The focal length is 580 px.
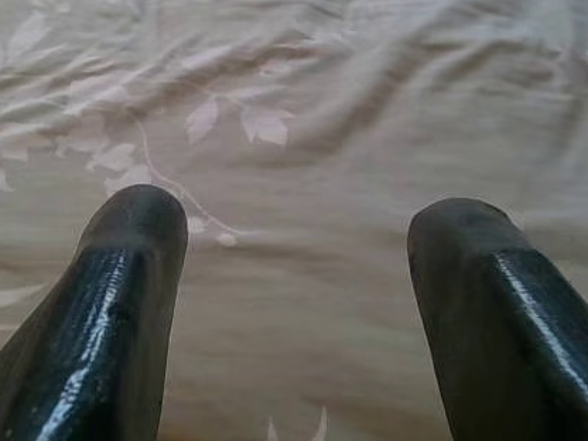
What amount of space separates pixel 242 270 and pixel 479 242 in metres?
0.241

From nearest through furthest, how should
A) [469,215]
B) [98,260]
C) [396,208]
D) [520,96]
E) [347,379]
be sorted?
1. [98,260]
2. [469,215]
3. [347,379]
4. [396,208]
5. [520,96]

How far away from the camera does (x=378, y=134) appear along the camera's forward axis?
0.367m

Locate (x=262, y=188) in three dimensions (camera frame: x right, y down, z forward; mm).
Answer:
(-20, -19, 341)

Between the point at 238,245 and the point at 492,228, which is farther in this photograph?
the point at 238,245

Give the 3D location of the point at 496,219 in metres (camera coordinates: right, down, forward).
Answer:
(0.032, 0.000, 0.092)

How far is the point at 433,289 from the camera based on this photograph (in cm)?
9.6

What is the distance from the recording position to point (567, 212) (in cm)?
34.3

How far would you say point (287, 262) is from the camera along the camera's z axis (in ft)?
1.045

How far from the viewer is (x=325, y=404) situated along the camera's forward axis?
28.7cm

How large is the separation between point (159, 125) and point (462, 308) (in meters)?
0.311

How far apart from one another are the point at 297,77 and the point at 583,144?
189 millimetres

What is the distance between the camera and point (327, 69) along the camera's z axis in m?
0.393

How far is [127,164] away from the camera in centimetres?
34.5

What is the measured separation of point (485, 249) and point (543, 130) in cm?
33.2

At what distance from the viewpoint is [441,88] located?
389mm

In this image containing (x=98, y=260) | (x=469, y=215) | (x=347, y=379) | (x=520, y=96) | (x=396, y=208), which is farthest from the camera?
(x=520, y=96)

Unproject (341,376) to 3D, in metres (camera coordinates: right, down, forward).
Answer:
(0.023, 0.078, 0.292)

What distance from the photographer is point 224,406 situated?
0.284 metres

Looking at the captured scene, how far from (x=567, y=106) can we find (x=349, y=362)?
232 mm

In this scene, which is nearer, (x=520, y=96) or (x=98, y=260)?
(x=98, y=260)

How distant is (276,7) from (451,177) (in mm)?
188

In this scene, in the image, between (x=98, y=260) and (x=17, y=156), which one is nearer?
(x=98, y=260)
